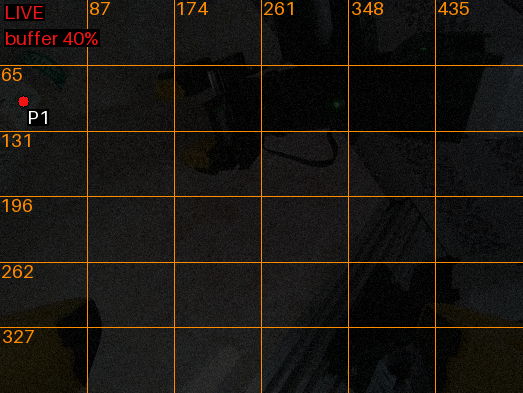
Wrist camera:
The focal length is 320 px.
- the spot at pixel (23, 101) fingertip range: 25.5 centimeters
